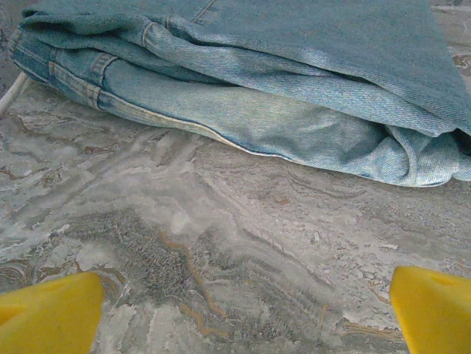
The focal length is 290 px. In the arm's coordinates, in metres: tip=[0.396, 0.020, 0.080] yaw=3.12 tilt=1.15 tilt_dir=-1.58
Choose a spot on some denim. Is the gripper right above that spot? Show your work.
Denim: pixel (349, 86)
Going straight down, the gripper lands at: (245, 331)
Gap right in the picture: about 0.063 m
Gap up in the picture: about 0.120 m
Picture right, in the arm's axes = (cos(yaw), sin(yaw)) = (cos(3.12), sin(3.12)) = (-1.000, 0.022)
Picture up, in the arm's axes = (-sin(yaw), cos(yaw)) = (-0.022, -1.000)
Move = gap right * picture right + gap up * picture up = 0.063 * (-1.000, 0.022) + 0.120 * (-0.022, -1.000) = (-0.066, -0.119) m
Target = tip + move = (0.396, 0.020) + (-0.066, -0.119) = (0.330, -0.099) m
Length of the move = sqrt((-0.066)^2 + (-0.119)^2) = 0.136 m
Lined up (within 0.02 m)? 0.136 >= 0.02, so no
